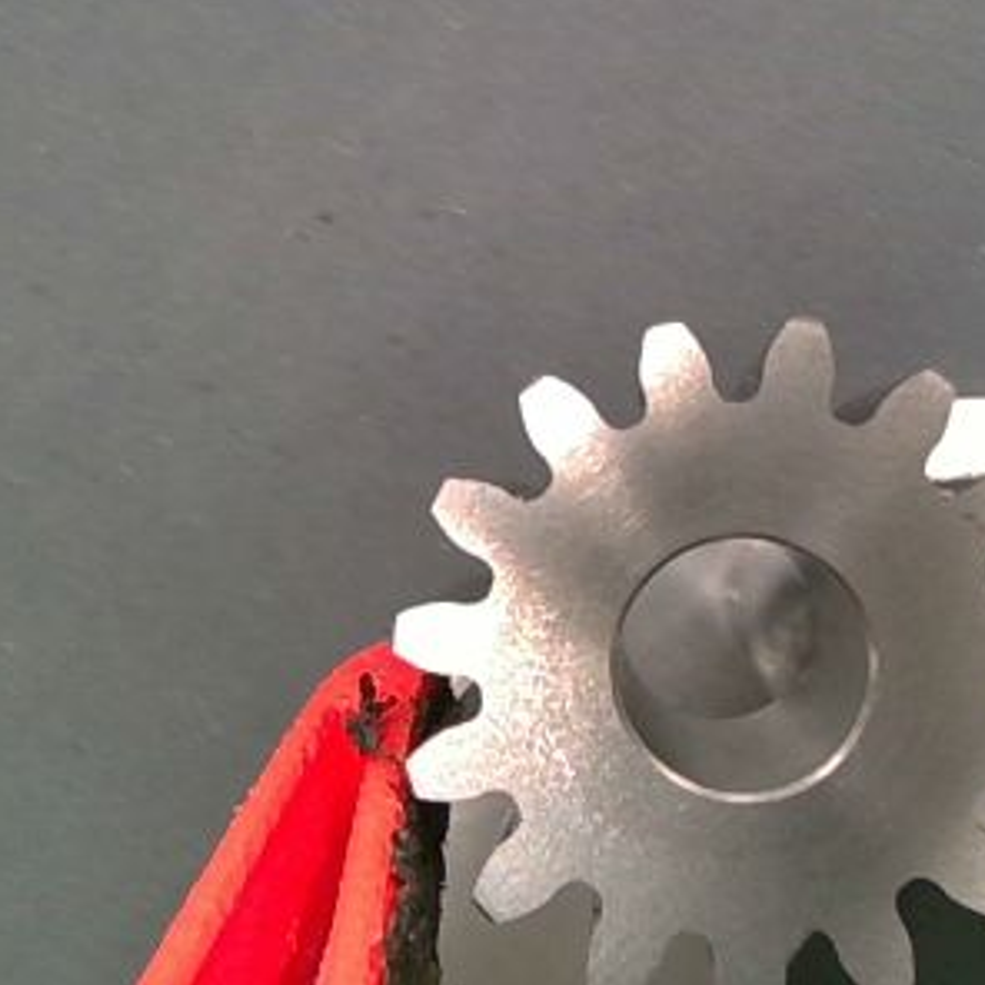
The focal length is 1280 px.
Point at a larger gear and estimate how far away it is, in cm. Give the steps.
Location: (787, 740)
Edges: (651, 972), (831, 401)
Apparent size = sqrt((831 - 651)**2 + (972 - 401)**2) = 599 px
True size ~ 3.5 cm
Distance from the camera = focal length * true size / apparent size = 1280 * 3.5 / 599 = 7.5 cm
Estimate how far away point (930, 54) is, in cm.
13.5
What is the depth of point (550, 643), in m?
0.075
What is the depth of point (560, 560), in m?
0.076
